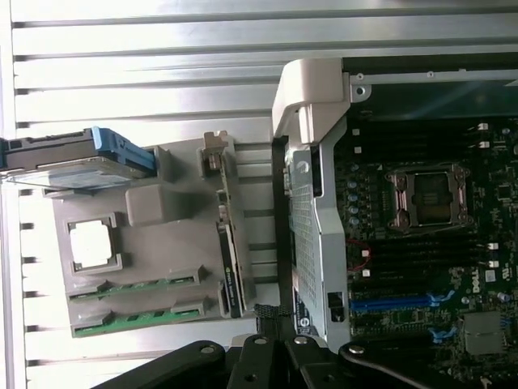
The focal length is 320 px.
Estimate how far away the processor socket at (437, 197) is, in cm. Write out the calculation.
Actual span ~ 8.5 cm
Endpoints: (394, 202), (465, 195)
Apparent span = sqrt((465 - 394)**2 + (202 - 195)**2) = 71 px
Depth = focal length * actual span / apparent span = 320 * 8.5 / 71 = 38.3 cm
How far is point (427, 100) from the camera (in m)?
0.299
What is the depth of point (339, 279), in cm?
21.2
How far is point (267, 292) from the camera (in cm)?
37.6
